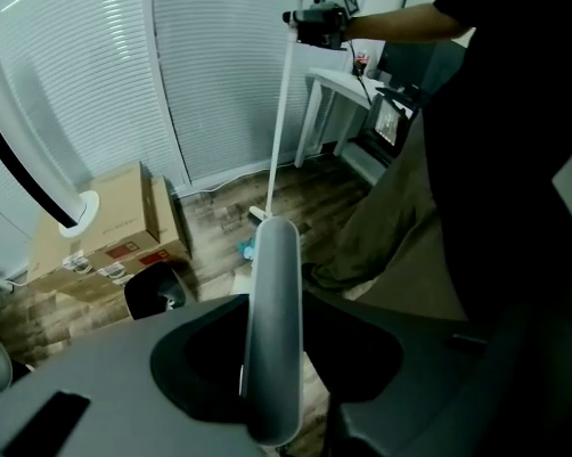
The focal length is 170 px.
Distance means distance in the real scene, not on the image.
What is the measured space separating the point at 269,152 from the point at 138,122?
845 mm

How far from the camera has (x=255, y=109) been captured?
2.762 ft

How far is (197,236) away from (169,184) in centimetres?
38.2

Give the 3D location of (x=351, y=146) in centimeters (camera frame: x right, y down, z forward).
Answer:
(70.0, -85.4, 163.8)

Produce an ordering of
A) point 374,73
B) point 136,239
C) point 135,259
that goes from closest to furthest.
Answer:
point 136,239, point 135,259, point 374,73

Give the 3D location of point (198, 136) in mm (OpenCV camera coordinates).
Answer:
(-469, -497, 783)

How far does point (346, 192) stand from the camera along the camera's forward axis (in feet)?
4.310

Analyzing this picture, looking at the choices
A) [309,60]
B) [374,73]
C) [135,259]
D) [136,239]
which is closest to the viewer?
[136,239]

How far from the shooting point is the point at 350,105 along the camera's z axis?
119.2 cm

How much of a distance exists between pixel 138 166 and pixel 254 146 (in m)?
0.709

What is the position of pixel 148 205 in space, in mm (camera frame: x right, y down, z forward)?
(-584, -90, 602)

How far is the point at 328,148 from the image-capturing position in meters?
1.523

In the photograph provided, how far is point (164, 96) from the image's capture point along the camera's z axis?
504mm

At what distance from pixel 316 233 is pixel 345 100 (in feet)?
3.546

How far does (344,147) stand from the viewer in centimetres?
159.0

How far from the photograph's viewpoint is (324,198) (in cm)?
122.8

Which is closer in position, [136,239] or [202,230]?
[136,239]

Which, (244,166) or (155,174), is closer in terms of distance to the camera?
(155,174)

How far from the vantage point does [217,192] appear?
1.077 meters

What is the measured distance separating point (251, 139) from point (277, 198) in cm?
42.8

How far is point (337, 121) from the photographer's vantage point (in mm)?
1283

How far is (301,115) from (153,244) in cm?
116.0

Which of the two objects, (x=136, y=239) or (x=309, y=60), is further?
(x=309, y=60)
